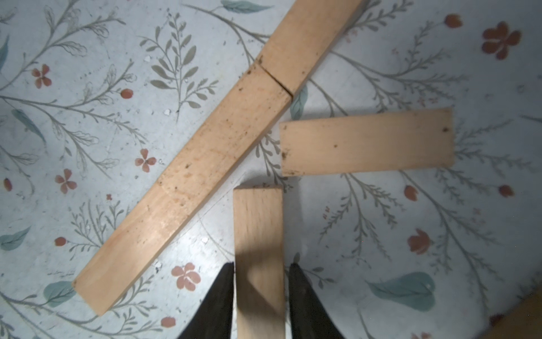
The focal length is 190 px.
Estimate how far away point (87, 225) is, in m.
0.119
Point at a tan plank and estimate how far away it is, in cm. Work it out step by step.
Position in the image: (251, 108)
Opposite edges: (87, 302), (274, 80)
Size in pixels = √((274 - 87)² + (302 - 80)²) = 290 px
Actual size ≈ 15.0 cm
Distance from the camera = focal length × actual size / size in pixels = 190 × 15.0 / 290 = 9.8 cm
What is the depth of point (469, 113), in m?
0.095
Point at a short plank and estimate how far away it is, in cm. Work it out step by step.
Position in the image: (401, 140)
Opposite edges: (281, 147), (453, 137)
Size in pixels = √((453 - 281)² + (147 - 137)²) = 172 px
Actual size ≈ 7.5 cm
Distance from the camera = focal length × actual size / size in pixels = 190 × 7.5 / 172 = 8.3 cm
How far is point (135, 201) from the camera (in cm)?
11.5
